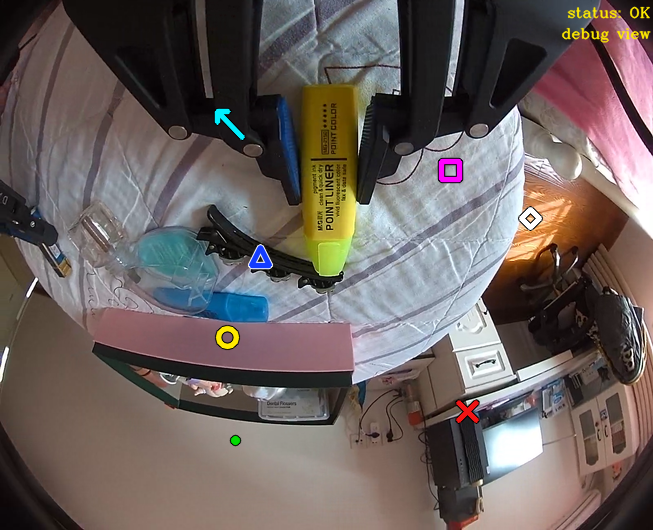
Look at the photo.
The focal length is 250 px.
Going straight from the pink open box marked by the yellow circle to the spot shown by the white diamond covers 1.429 meters.
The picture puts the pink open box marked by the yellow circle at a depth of 0.200 meters.
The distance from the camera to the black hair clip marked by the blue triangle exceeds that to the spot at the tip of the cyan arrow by 0.084 meters.
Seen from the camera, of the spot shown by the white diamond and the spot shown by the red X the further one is the spot shown by the white diamond.
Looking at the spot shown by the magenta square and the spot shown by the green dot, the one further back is the spot shown by the green dot.
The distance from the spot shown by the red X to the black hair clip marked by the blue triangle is 1.162 meters.
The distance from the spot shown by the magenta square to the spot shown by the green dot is 1.454 meters.
